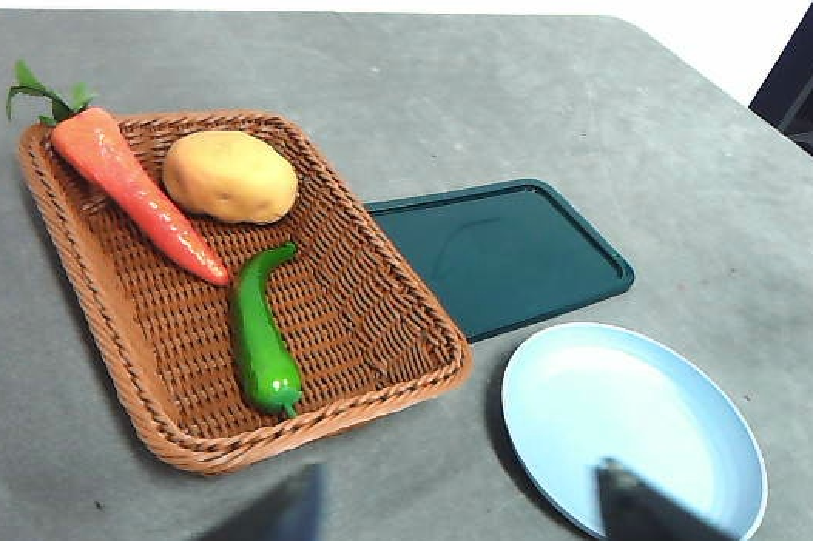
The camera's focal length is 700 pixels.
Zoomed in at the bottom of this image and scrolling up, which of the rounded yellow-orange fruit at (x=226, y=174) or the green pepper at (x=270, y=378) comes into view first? The green pepper
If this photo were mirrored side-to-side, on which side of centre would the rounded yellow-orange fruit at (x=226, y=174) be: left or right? Right
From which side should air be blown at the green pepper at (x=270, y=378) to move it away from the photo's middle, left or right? Right
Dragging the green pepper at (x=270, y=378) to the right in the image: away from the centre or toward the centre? Toward the centre
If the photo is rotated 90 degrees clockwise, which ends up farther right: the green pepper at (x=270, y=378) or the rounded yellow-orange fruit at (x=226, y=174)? The rounded yellow-orange fruit
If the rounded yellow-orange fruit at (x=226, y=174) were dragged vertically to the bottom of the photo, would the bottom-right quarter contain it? No
